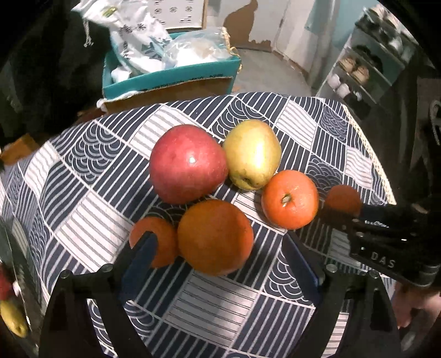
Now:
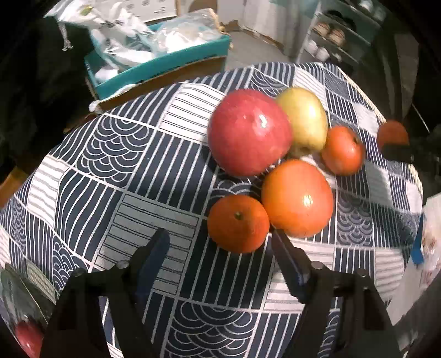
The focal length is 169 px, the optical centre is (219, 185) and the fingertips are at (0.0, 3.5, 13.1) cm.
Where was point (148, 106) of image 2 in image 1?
[126, 122]
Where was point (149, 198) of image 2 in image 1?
[104, 199]
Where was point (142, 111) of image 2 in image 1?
[120, 125]
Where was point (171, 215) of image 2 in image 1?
[115, 217]
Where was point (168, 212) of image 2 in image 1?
[114, 214]
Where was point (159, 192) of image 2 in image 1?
[112, 197]
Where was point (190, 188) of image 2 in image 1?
[135, 201]
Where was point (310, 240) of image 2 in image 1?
[231, 278]
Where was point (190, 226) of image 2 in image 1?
[125, 230]
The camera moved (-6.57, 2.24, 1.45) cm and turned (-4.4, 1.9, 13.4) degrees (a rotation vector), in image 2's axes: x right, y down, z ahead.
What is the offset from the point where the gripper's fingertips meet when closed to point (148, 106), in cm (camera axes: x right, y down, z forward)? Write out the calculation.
Match in image 1: (126, 122)
Lens distortion: too large to triangulate
Depth ≈ 16.1 cm
Right of the camera ≈ -7.9 cm
Down from the camera ≈ -8.7 cm
From the fingertips = (right, down, depth) − fingertips = (-7.9, -8.7, 16.1) − (0.0, 3.5, 13.1) = (-7.9, -12.2, 3.0) cm
Between the fingers? no
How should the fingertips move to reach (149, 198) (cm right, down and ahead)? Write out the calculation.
Match in image 1: (104, 199)
Lens distortion: too large to triangulate
Depth ≈ 14.0 cm
Right of the camera ≈ -6.2 cm
Down from the camera ≈ 1.2 cm
From the fingertips = (right, down, depth) − fingertips = (-6.2, 1.2, 14.0) − (0.0, 3.5, 13.1) = (-6.2, -2.3, 0.9) cm
Between the fingers? no
